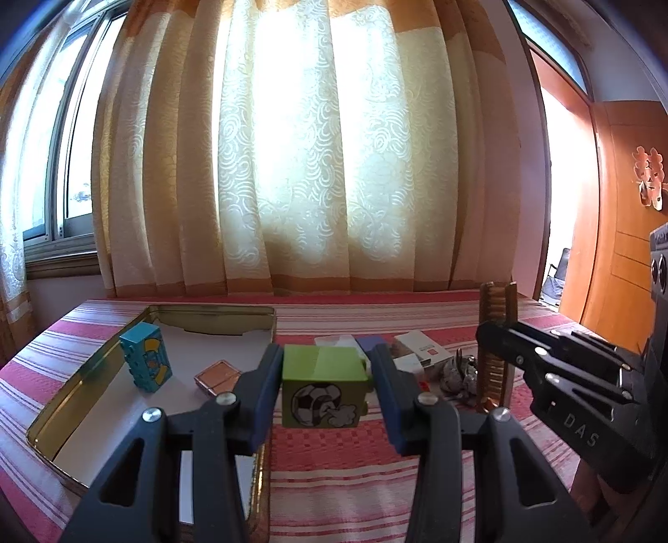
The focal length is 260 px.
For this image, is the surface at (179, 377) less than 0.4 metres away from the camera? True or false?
true
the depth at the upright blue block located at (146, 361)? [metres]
0.198 metres
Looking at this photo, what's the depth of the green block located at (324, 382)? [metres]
0.098 metres
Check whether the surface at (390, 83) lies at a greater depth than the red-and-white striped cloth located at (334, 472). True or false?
true
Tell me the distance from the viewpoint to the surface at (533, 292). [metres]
0.738 metres
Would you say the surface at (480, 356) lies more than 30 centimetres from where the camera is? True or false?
false
